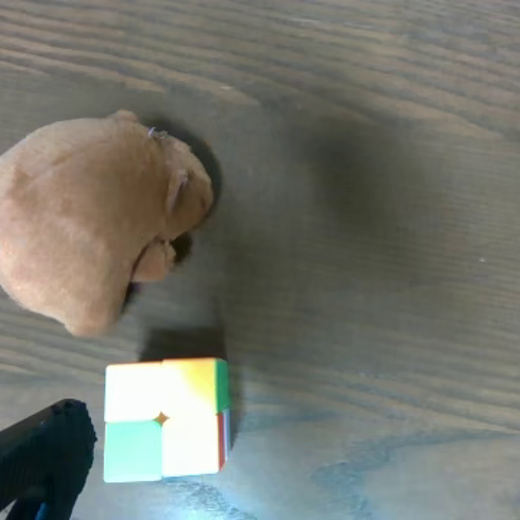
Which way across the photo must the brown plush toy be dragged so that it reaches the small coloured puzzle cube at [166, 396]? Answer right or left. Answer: right
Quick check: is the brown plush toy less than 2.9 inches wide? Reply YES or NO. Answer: NO
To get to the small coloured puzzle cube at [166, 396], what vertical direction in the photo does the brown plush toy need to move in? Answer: down
